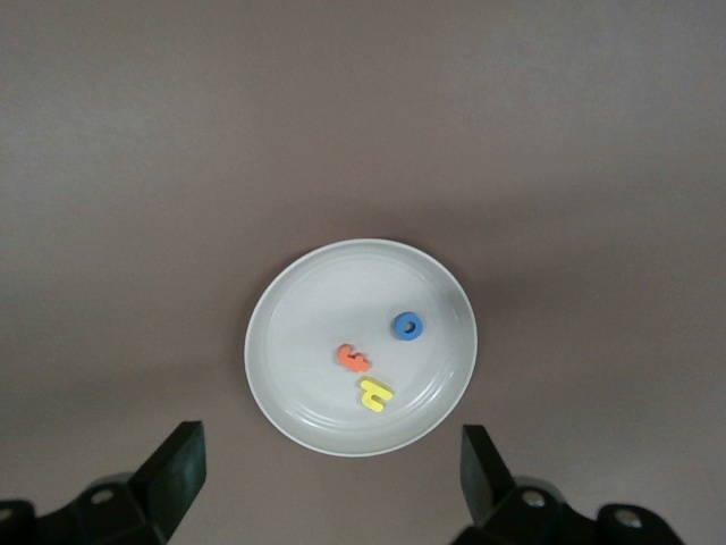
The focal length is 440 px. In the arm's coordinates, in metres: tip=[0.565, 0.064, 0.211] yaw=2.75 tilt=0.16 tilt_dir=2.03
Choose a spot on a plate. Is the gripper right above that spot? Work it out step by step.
Plate: pixel (342, 295)
Going straight down, the gripper lands at: (319, 290)
Offset right in the picture ≈ 0.018 m
Offset up in the picture ≈ -0.005 m
Picture right, in the arm's axes = (cos(yaw), sin(yaw)) = (cos(2.75), sin(2.75)) = (-0.924, 0.382)
Picture up, in the arm's axes = (-sin(yaw), cos(yaw)) = (-0.382, -0.924)
Move = offset right × picture right + offset up × picture up = 0.018 × (-0.924, 0.382) + (-0.005) × (-0.382, -0.924) = (-0.015, 0.011) m
Target = tip + move = (0.565, 0.064) + (-0.015, 0.011) = (0.550, 0.075) m
Length of the move = √((-0.015)² + 0.011²) = 0.019 m
Lined up (within 0.02 m)? 0.019 < 0.02, so yes
